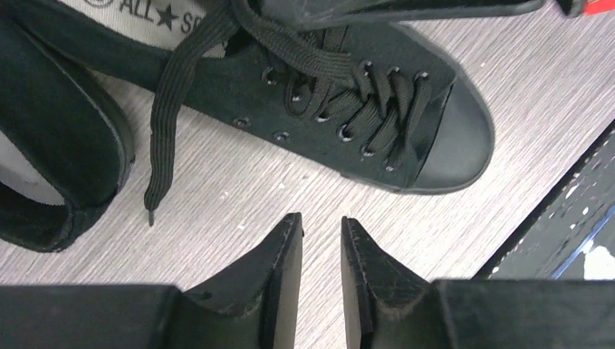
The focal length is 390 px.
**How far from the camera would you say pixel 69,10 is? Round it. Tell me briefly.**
From where the picture was taken, pixel 69,10 is about 5 inches away.

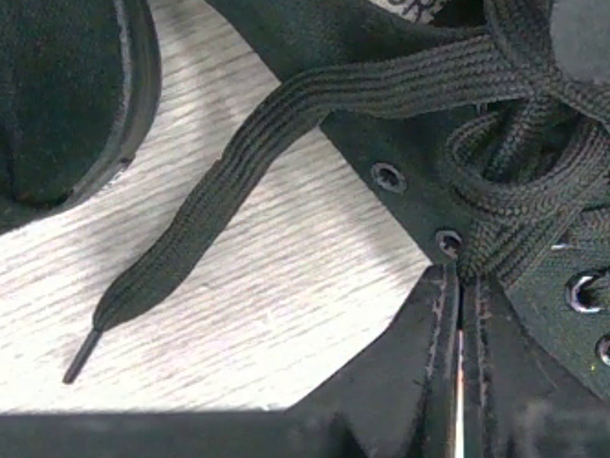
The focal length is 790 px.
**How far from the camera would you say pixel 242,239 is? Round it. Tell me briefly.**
From where the picture was taken, pixel 242,239 is about 8 inches away.

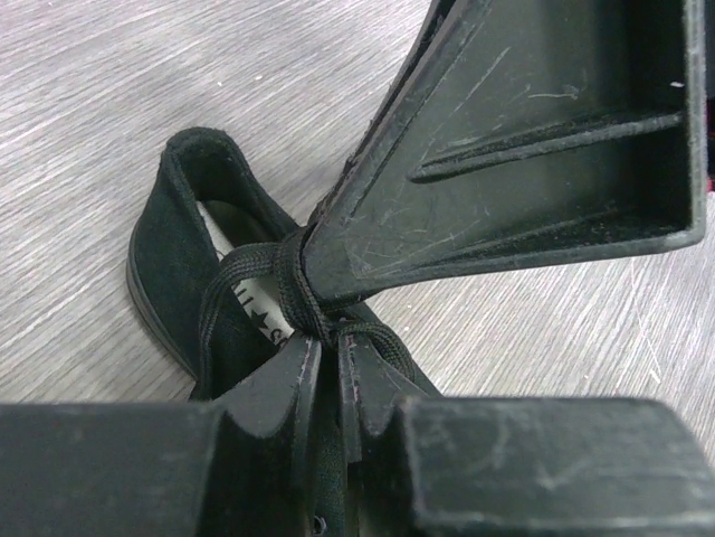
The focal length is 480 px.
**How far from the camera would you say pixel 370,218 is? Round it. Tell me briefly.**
From where the picture was taken, pixel 370,218 is about 4 inches away.

